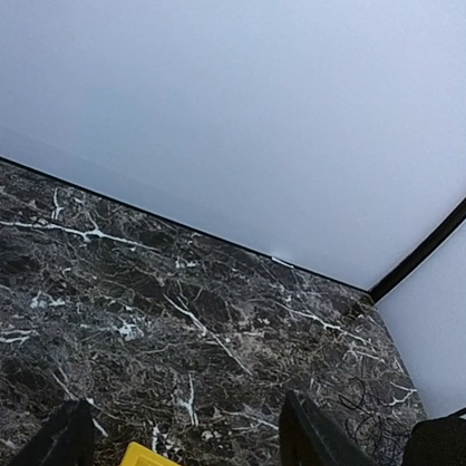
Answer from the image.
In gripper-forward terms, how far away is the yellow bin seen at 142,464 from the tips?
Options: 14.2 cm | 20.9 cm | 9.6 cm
9.6 cm
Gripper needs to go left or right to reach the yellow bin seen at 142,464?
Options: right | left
left
